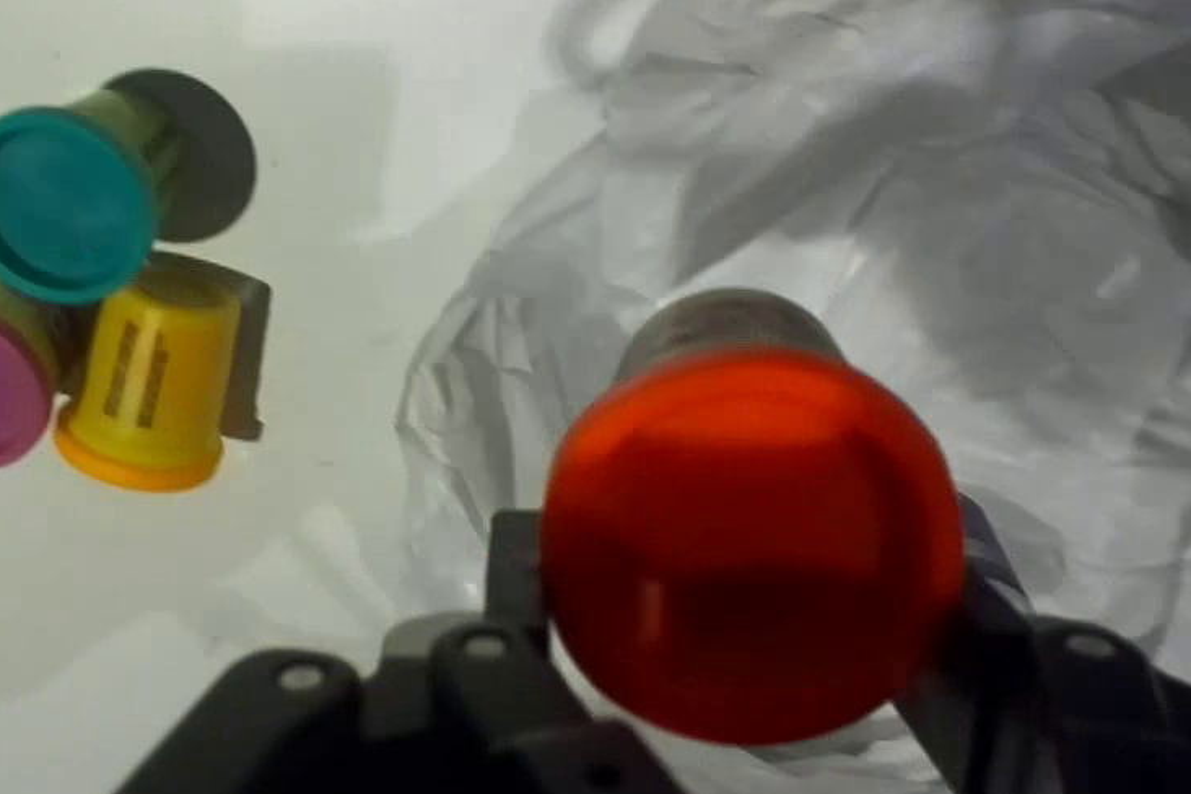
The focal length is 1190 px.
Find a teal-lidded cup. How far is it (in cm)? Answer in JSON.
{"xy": [67, 173], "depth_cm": 30.2}
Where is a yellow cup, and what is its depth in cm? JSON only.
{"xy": [139, 428], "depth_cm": 34.4}
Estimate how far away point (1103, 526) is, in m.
0.373
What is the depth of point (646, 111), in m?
0.290
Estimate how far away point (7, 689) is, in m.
0.469
